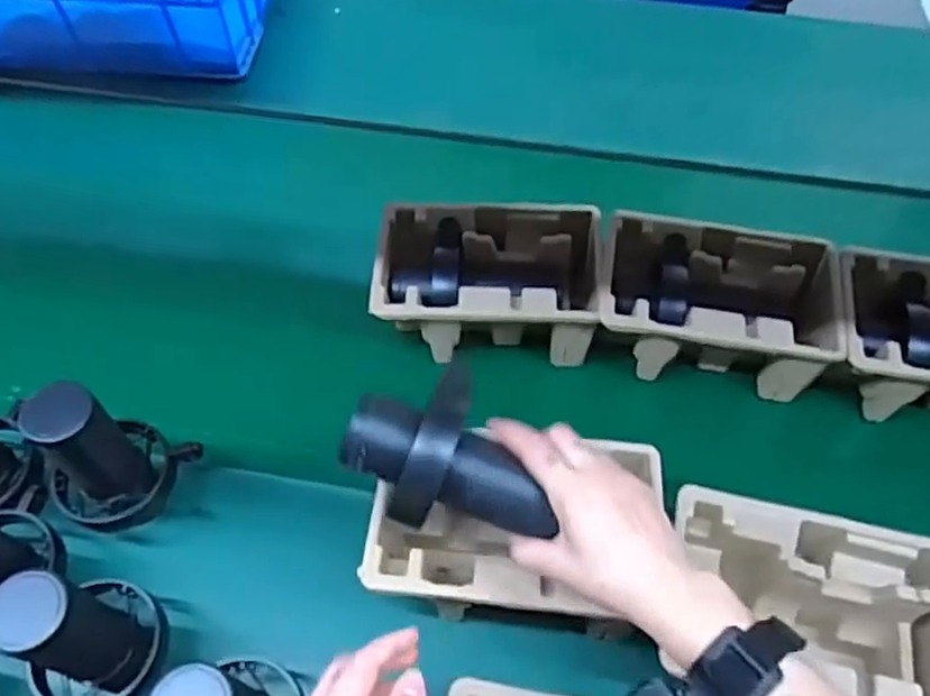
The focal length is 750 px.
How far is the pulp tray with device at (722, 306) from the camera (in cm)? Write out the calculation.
Opposite edges: (599, 292), (844, 327)
Physical span ≈ 24.8 cm
Span in pixels = √((844 − 599)² + (327 − 292)²) = 247 px
Depth = focal length × physical span / span in pixels = 750 × 24.8 / 247 = 75.3 cm
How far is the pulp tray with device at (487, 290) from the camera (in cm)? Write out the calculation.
Opposite edges: (370, 284), (598, 284)
Physical span ≈ 23.5 cm
Span in pixels = 598 − 370 = 228 px
Depth = focal length × physical span / span in pixels = 750 × 23.5 / 228 = 77.3 cm
